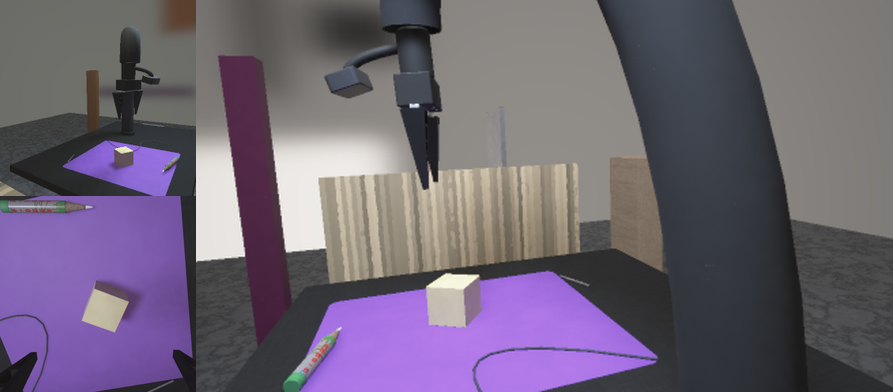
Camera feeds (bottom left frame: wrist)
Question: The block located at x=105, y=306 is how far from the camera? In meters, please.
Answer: 0.287

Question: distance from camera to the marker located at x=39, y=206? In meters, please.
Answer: 0.284

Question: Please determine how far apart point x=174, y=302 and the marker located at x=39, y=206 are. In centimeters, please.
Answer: 27.8

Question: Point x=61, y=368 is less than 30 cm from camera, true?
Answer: No.

